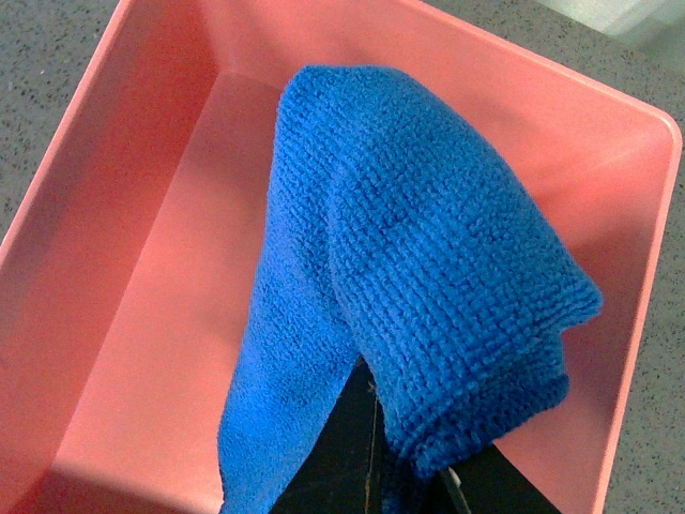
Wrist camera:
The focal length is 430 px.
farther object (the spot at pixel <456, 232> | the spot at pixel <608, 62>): The spot at pixel <608, 62>.
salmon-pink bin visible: Yes.
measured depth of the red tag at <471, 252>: Can't see any red tag.
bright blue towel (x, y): <407, 258>
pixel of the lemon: Not in the image.
